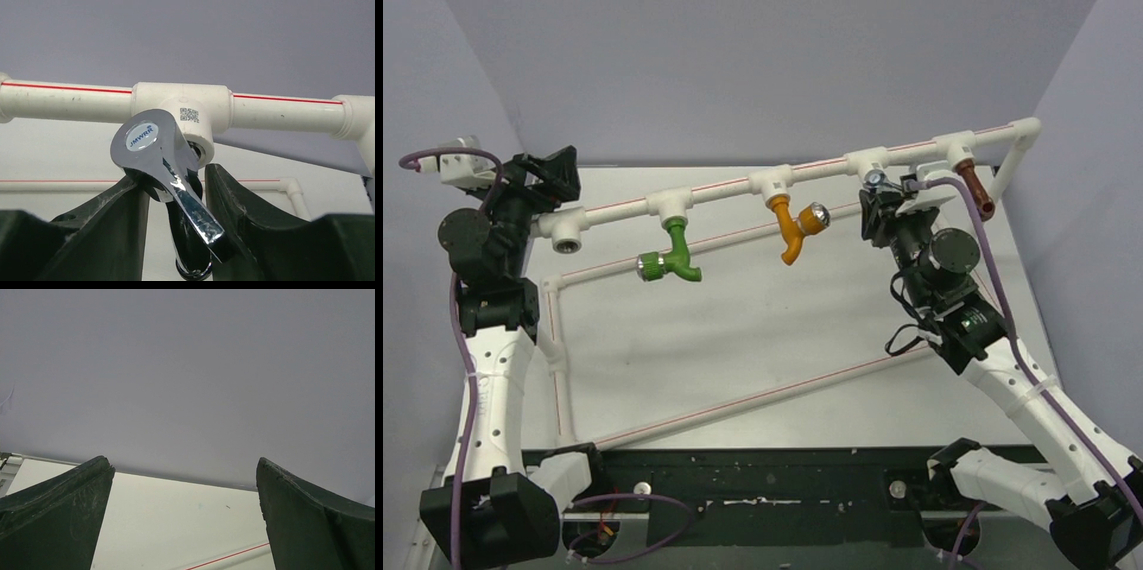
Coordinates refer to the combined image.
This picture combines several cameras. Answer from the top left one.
shallower of pixel [308, 170] and the round badge at [142, 135] ... the round badge at [142, 135]
which nearer pixel [161, 176] vs pixel [51, 169] ... pixel [161, 176]
distance camera to pixel [129, 32] ... 53.0 cm
